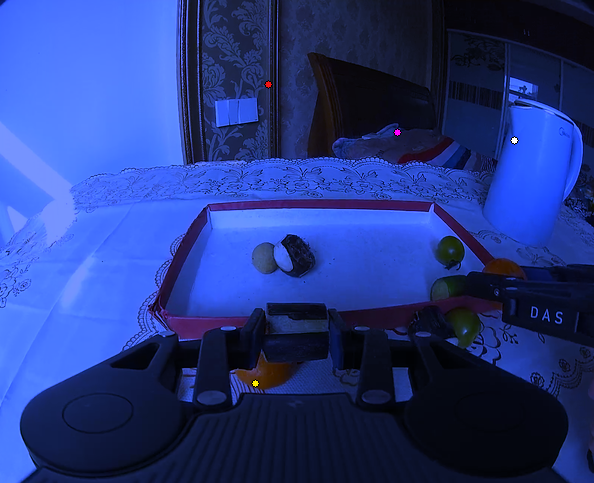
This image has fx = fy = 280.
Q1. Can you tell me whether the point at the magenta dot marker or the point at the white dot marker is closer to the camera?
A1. The point at the white dot marker

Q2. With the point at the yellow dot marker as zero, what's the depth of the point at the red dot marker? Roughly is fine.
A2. Roughly 77cm

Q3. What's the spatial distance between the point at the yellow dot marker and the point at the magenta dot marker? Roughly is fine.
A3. Roughly 167cm

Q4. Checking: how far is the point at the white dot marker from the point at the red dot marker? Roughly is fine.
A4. Roughly 87cm

